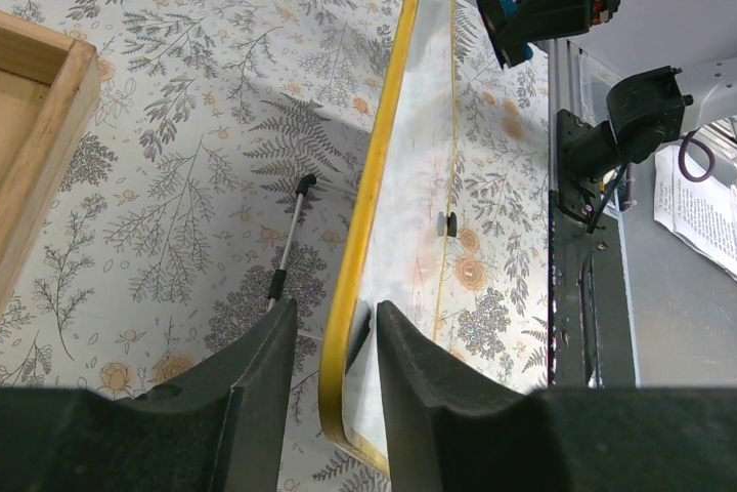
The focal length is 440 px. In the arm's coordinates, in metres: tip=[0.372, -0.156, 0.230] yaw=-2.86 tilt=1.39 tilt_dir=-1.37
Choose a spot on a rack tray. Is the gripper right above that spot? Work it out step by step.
Rack tray: pixel (13, 205)
Spot straight below the gripper: (334, 308)
Gap right in the image ≈ -0.155 m
Gap up in the image ≈ 0.101 m
Image right, in the arm's axes = (cos(yaw), sin(yaw)) = (cos(-2.86), sin(-2.86)) = (-0.961, -0.278)
Image up, in the arm's axes = (-sin(yaw), cos(yaw)) = (0.278, -0.961)
Move = gap right × image right + gap up × image up = -0.155 × (-0.961, -0.278) + 0.101 × (0.278, -0.961) = (0.177, -0.054) m
Target = tip + move = (0.372, -0.156) + (0.177, -0.054) = (0.549, -0.210) m
Length of the move = √(0.177² + (-0.054)²) = 0.185 m
Lined up (within 0.02 m)? 0.185 ≥ 0.02, so no
